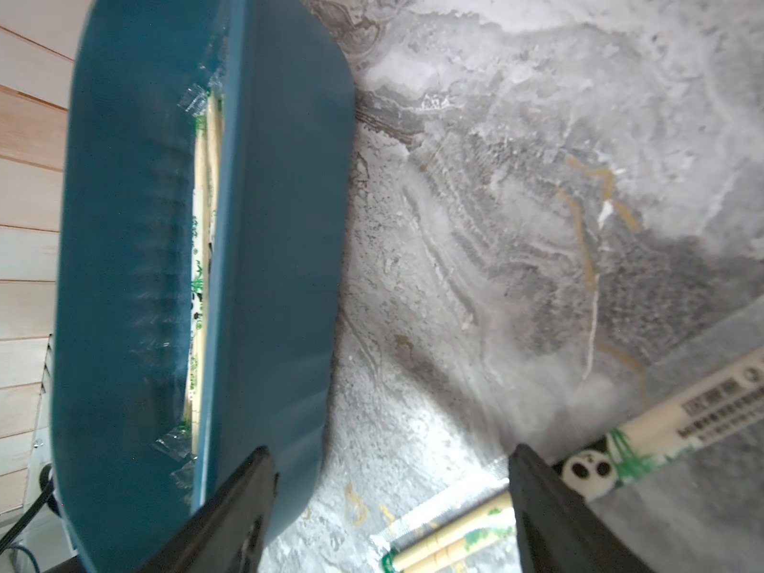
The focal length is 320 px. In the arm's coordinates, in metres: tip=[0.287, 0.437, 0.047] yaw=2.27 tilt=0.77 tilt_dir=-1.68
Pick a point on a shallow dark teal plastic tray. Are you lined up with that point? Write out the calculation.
Shallow dark teal plastic tray: pixel (143, 58)
Going straight down, the gripper lands at: (442, 432)
Error right in the image: about -0.159 m
Error up in the image: about 0.172 m
Image right, in the arm's axes = (cos(yaw), sin(yaw)) = (cos(2.27), sin(2.27)) = (-0.644, 0.765)
Image up, in the arm's axes = (-sin(yaw), cos(yaw)) = (-0.765, -0.644)
Move = error right * image right + error up * image up = -0.159 * (-0.644, 0.765) + 0.172 * (-0.765, -0.644) = (-0.029, -0.232) m
New position = tip + move = (0.287, 0.437) + (-0.029, -0.232) = (0.258, 0.205) m
Length of the move = sqrt((-0.029)^2 + (-0.232)^2) = 0.234 m
Lined up (within 0.02 m)? 0.234 >= 0.02, so no
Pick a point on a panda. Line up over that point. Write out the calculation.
Panda: pixel (589, 472)
Going straight down, the gripper lands at: (442, 432)
Error right in the image: about 0.048 m
Error up in the image: about -0.001 m
Image right, in the arm's axes = (cos(yaw), sin(yaw)) = (cos(2.27), sin(2.27)) = (-0.644, 0.765)
Image up, in the arm's axes = (-sin(yaw), cos(yaw)) = (-0.765, -0.644)
Move = error right * image right + error up * image up = 0.048 * (-0.644, 0.765) + (-0.001) * (-0.765, -0.644) = (-0.030, 0.037) m
New position = tip + move = (0.287, 0.437) + (-0.030, 0.037) = (0.257, 0.474) m
Length of the move = sqrt((-0.030)^2 + 0.037^2) = 0.048 m
Lined up before the move (within 0.02 m)? 0.048 >= 0.02, so no
